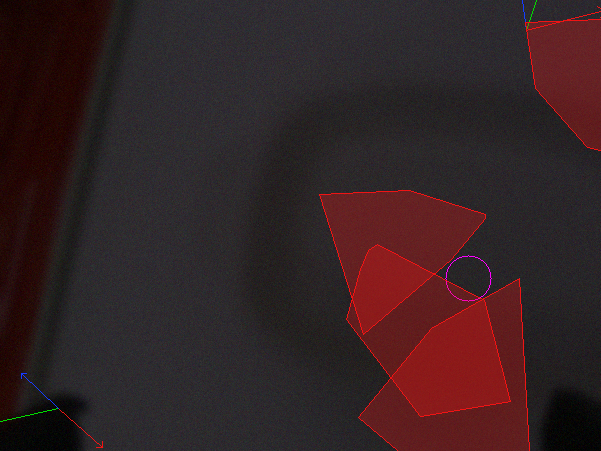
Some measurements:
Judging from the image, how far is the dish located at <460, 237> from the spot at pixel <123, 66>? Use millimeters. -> 233
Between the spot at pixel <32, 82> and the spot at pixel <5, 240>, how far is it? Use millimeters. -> 101
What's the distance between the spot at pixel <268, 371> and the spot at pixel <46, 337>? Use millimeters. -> 140
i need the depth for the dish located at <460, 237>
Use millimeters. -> 243
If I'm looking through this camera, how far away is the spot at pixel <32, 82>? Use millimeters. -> 311
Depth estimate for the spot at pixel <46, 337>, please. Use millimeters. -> 291
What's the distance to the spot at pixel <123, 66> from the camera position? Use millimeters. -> 316
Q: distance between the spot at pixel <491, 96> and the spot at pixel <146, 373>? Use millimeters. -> 239
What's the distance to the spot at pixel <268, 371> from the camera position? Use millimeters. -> 256
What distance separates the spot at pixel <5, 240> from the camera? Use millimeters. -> 299
